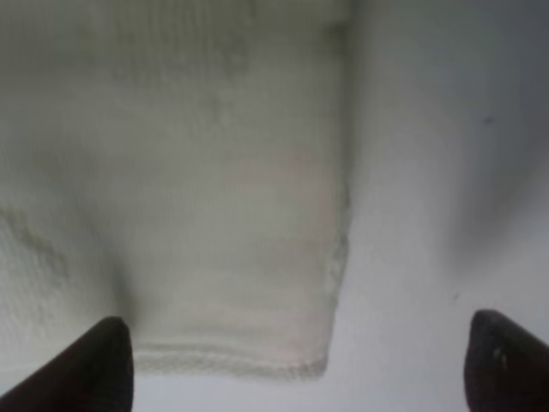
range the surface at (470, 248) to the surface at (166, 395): 9.9 centimeters
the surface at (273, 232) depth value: 13.2 centimeters
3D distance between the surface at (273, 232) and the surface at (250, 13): 5.3 centimeters
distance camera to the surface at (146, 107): 11.6 centimeters
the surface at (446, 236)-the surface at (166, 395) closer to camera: the surface at (446, 236)
